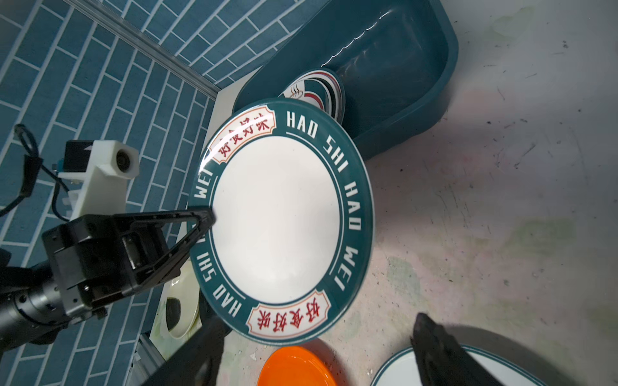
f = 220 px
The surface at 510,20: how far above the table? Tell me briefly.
Its height is 0.0 inches.
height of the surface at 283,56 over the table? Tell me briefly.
It's 2.5 inches up.
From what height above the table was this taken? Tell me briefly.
The camera is at 10.3 inches.
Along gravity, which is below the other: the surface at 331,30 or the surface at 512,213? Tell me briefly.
The surface at 512,213 is lower.
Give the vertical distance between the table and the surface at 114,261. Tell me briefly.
It's 8.5 inches up.
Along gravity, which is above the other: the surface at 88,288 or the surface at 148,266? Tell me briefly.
It's the surface at 88,288.
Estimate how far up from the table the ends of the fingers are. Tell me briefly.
The tips are 7.0 inches up.
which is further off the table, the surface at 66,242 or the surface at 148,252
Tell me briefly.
The surface at 66,242 is higher.
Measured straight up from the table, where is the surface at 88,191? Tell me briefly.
Its height is 9.4 inches.
